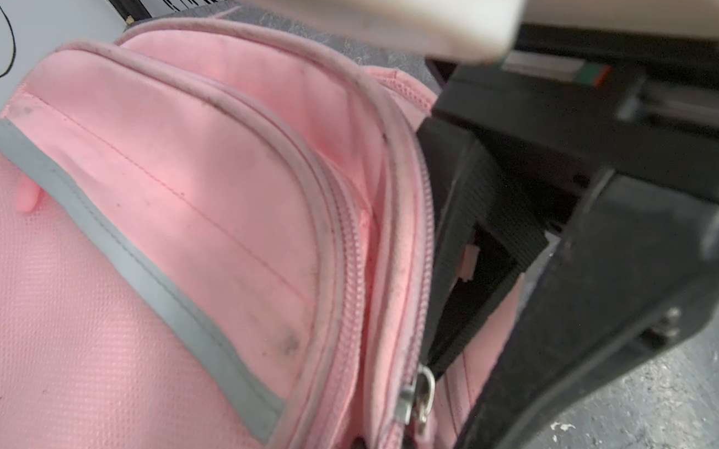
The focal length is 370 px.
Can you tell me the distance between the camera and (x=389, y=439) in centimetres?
7.6

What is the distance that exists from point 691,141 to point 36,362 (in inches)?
8.15

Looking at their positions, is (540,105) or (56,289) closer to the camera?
(540,105)

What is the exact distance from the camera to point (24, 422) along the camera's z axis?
0.139 meters

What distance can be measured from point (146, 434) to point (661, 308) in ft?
0.438

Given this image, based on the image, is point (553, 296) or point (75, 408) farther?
point (75, 408)

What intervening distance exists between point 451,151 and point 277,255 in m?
0.052

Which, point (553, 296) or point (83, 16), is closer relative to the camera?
point (553, 296)

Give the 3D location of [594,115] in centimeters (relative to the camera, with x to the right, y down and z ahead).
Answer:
(4.6, -2.0, 7.0)

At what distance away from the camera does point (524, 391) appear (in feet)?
0.243

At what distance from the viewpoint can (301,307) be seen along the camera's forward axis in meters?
0.092

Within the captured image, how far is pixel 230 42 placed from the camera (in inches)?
5.75

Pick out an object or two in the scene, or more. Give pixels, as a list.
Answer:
- zipper slider (416, 401)

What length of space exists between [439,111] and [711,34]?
0.179 ft

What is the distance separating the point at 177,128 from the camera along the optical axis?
5.19 inches

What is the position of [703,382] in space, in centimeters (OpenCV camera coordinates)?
(19.3, 8.3, 19.1)

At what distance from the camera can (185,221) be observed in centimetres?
12.0

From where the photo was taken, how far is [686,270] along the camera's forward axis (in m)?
0.055
